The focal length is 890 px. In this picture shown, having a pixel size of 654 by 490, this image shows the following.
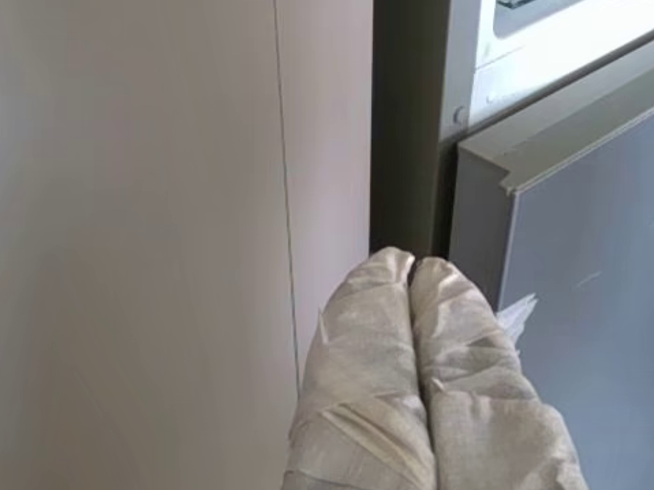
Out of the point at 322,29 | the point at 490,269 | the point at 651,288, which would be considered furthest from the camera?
the point at 651,288

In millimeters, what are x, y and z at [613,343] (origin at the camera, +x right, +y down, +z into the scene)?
(241, 83, 754)

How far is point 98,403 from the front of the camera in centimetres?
49.0

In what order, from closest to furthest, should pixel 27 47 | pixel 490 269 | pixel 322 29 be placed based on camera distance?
pixel 27 47
pixel 322 29
pixel 490 269

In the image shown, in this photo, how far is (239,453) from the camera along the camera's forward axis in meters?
0.614

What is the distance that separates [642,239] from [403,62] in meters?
0.260

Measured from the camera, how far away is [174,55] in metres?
0.413

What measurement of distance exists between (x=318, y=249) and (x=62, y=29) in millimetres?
233

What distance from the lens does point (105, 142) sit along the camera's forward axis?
0.411 meters

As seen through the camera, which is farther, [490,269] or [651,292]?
[651,292]

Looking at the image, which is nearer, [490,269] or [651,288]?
[490,269]

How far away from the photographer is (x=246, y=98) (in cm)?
45.8

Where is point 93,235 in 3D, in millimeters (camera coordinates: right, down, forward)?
(-111, -4, 432)

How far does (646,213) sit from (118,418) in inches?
15.91

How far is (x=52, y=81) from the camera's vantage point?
0.377 meters

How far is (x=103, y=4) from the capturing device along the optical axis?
37.7 centimetres

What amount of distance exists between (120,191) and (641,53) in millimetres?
391

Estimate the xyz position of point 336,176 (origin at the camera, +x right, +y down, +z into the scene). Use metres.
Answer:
(0.005, -0.040, 0.539)

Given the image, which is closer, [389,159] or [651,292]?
[389,159]

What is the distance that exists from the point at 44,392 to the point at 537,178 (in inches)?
11.81

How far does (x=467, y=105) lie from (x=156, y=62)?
0.221 meters

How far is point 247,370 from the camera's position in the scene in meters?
0.571

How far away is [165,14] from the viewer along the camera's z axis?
0.400 metres
